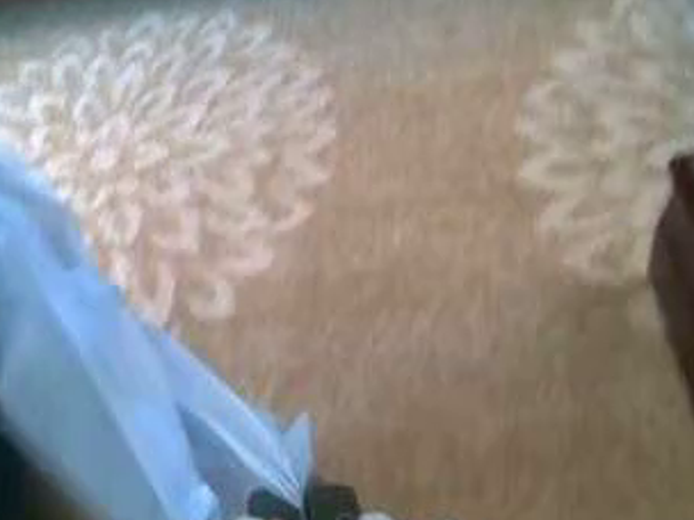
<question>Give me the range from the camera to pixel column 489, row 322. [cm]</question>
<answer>roughly 52.6 cm</answer>
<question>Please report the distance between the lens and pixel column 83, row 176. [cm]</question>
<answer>roughly 67.1 cm</answer>
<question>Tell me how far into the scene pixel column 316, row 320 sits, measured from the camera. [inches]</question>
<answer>roughly 21.2 in</answer>
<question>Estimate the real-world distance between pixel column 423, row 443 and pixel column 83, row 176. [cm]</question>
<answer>roughly 38.3 cm</answer>
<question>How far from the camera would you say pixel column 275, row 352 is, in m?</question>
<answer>roughly 0.525 m</answer>
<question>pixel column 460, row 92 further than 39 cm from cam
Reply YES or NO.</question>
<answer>YES</answer>
